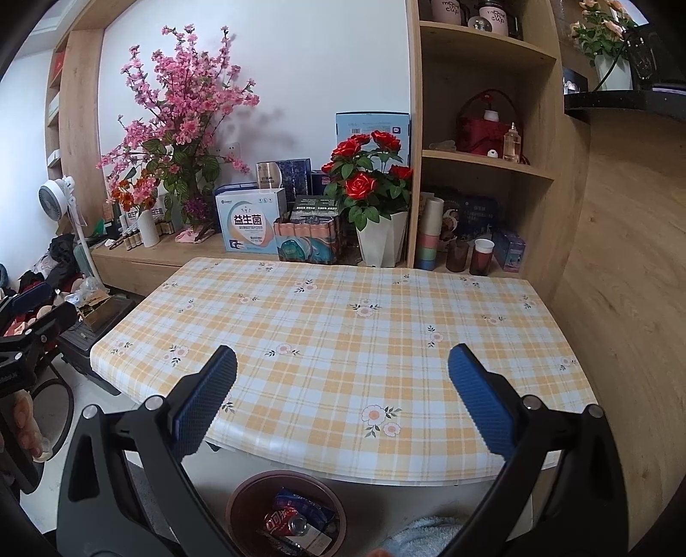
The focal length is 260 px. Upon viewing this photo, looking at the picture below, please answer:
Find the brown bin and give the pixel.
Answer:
(239, 505)

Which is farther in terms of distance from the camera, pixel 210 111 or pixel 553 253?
pixel 210 111

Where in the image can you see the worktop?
(343,325)

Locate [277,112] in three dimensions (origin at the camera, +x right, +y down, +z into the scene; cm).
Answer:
(-29.1, -70.7, 97.3)

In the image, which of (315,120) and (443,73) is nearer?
(443,73)

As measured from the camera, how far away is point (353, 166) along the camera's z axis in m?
0.662

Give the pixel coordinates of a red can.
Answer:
[288, 523]

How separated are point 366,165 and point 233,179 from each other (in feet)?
2.722

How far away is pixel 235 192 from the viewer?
91.7cm

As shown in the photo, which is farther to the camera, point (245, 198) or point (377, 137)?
point (245, 198)

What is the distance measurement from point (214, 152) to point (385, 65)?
2.952ft

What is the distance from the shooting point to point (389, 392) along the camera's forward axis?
1.387 ft

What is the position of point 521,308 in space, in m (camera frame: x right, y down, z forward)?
(0.487, 0.092, 0.604)

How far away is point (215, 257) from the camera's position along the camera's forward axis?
98.7 centimetres

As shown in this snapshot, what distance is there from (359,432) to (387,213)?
1.891 feet

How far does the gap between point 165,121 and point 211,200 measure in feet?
1.501

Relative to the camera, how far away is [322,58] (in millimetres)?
814

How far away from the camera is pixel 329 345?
0.530 meters

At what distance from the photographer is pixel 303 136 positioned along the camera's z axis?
3.316 feet

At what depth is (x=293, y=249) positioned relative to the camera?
0.862 meters
